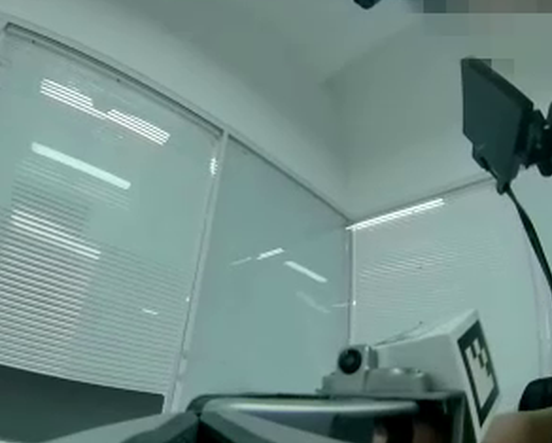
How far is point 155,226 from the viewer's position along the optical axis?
939 mm

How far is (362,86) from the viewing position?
2.156m

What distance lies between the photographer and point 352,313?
1613mm

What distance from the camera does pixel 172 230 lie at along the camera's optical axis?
98.5 centimetres

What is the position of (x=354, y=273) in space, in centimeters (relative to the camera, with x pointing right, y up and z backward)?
(47.1, -29.7, -171.6)

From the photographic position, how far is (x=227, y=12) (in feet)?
5.392

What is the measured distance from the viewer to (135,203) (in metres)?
0.910

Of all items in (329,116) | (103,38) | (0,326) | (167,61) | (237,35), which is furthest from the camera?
(329,116)

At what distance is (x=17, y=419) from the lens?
424mm

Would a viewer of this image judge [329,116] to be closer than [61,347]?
No

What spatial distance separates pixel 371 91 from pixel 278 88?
2.513ft

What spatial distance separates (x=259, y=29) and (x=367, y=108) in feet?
2.960

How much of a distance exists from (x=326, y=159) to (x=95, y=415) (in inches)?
69.74

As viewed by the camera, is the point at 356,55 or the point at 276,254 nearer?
the point at 276,254

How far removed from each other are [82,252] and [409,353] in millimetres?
873

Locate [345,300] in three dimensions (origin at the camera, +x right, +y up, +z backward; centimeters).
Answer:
(40.2, -43.3, -161.5)

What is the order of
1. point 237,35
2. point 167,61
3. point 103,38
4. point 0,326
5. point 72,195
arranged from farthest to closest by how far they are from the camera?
point 237,35 → point 167,61 → point 103,38 → point 72,195 → point 0,326

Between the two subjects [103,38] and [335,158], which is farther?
[335,158]

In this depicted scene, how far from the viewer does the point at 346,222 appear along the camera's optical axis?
185.1 cm

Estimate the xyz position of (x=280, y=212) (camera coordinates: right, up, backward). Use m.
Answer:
(0.024, 0.042, -1.425)

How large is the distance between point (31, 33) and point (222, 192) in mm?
1039

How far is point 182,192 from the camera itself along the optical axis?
1.064 m

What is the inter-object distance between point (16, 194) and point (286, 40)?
191.0cm
